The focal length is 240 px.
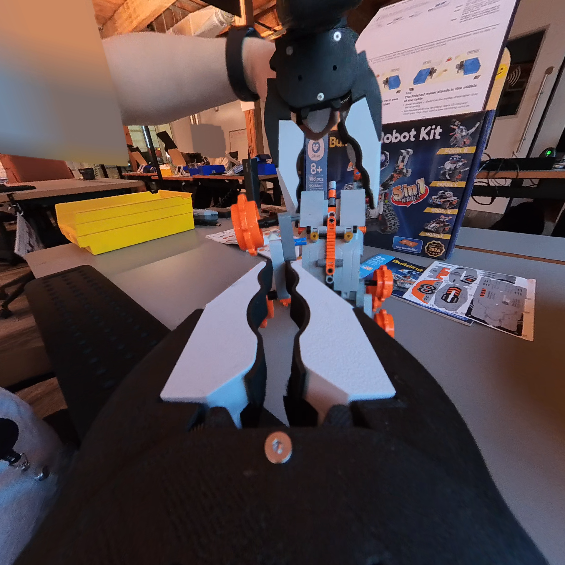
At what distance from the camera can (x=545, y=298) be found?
0.31 meters

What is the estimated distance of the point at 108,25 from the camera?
4.76 metres

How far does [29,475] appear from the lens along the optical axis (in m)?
0.18

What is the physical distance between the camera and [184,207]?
67.8 cm

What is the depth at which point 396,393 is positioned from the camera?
0.07 meters

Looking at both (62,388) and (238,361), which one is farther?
(62,388)

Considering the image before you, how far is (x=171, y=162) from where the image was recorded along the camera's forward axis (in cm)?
355.6

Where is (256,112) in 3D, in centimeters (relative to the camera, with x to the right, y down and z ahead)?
(-37.2, -244.8, 342.0)

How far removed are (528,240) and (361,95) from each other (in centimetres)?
53.1

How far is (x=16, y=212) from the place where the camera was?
1.23 metres

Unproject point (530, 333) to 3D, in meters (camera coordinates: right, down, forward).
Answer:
(0.269, 0.056, 0.257)

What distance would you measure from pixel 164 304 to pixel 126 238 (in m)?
0.35

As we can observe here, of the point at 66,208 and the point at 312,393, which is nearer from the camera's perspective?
the point at 312,393

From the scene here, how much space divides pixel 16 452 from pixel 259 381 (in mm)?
250

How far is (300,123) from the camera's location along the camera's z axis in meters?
0.25

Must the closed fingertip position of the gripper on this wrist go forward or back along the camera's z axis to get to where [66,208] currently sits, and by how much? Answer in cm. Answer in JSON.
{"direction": "forward", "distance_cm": 48.5}

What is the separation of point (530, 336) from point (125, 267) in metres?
0.64

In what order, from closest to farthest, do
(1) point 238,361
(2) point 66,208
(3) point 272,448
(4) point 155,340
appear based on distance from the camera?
(3) point 272,448
(1) point 238,361
(4) point 155,340
(2) point 66,208

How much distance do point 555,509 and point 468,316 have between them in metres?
0.19

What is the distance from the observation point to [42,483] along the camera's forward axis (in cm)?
18.9

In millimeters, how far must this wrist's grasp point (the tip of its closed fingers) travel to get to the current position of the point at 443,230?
390

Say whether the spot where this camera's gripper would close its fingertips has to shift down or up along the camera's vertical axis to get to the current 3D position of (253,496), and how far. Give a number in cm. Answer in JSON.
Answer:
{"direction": "down", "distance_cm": 5.2}

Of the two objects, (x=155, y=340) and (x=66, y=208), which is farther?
(x=66, y=208)

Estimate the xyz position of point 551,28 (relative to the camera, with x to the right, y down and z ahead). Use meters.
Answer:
(3.004, -2.834, 2.643)

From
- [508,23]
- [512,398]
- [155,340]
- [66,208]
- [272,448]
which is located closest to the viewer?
[272,448]

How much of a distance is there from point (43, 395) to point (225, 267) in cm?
128.8

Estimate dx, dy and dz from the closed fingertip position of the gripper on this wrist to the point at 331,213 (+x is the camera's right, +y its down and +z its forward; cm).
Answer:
(5.0, -5.6, 8.2)
